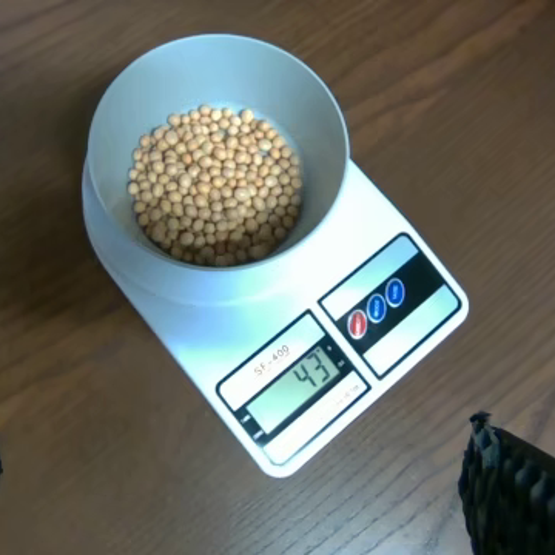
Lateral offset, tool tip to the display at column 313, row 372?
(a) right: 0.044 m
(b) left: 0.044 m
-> (a)
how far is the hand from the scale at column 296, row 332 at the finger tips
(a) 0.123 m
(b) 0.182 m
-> (b)
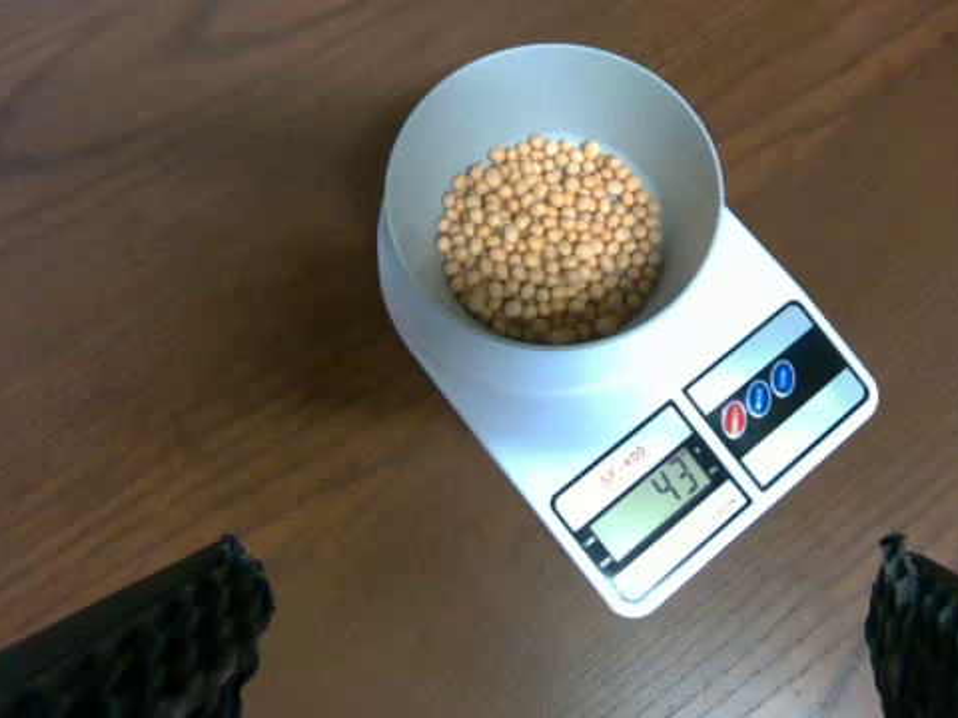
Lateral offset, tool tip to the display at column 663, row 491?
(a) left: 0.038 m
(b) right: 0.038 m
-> (b)
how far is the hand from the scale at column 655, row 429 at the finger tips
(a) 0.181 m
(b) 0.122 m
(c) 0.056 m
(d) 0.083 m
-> (a)
